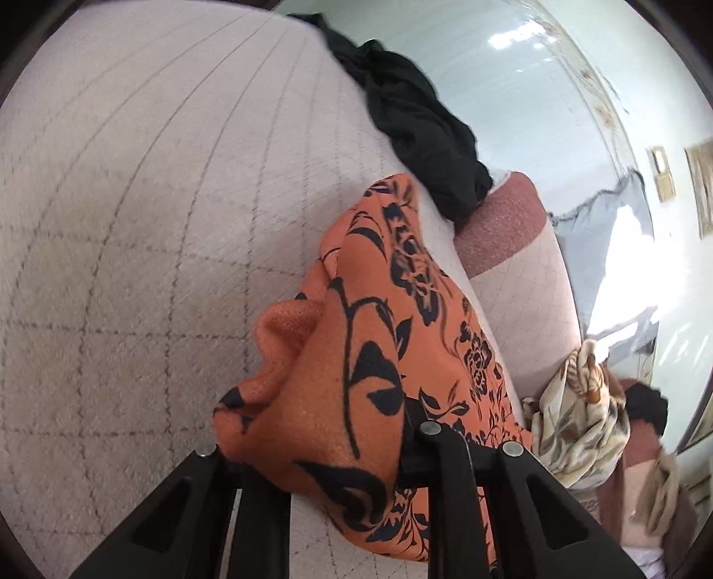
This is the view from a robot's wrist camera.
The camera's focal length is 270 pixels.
Q1. Give the pixel coordinates of a black garment.
A1. column 424, row 128

Q2. Locate a quilted sofa cushion and estimate the distance from the camera (m).
A2. column 134, row 222, 0.08 metres

Q3. distance point column 170, row 147 and point column 215, row 192
(in m) Round it.
A3. Somewhere around 0.04 metres.

Q4. Do you have the pale wall in sight? Answer yes or no.
A4. Yes

